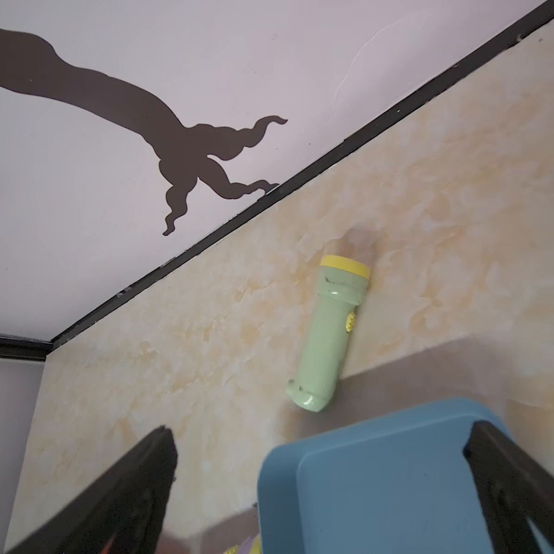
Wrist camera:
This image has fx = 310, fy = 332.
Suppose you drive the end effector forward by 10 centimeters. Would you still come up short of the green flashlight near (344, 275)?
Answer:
yes
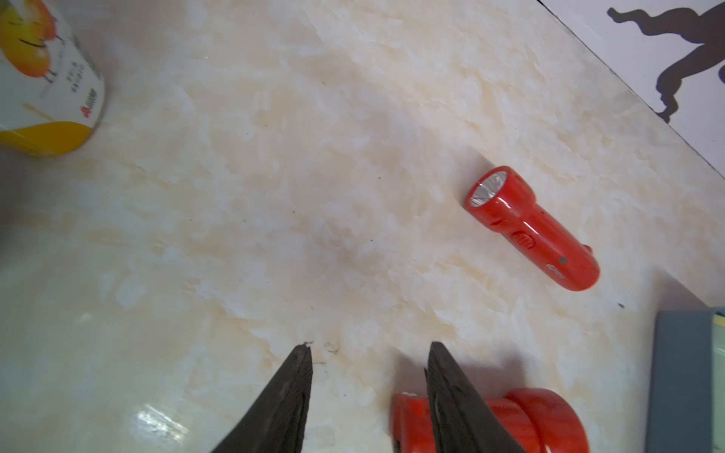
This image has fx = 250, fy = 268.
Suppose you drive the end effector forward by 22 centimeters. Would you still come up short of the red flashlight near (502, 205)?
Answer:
no
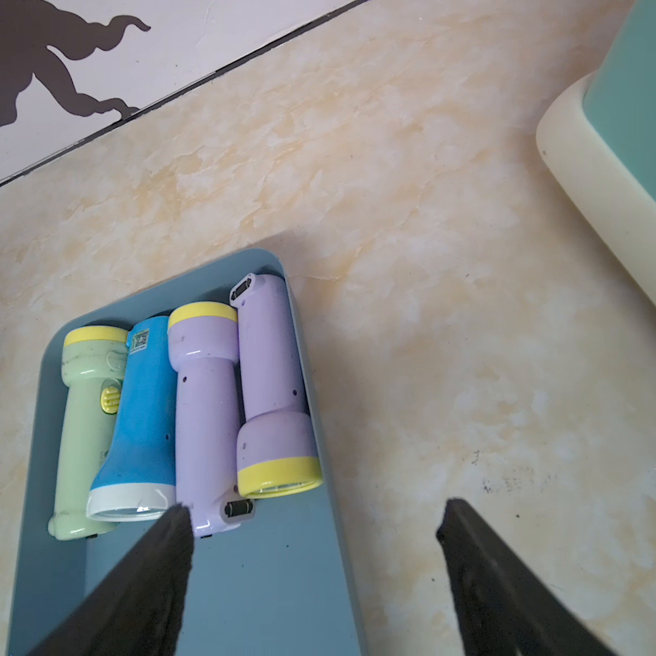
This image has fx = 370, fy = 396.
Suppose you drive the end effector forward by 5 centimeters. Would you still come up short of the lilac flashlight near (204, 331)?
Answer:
yes
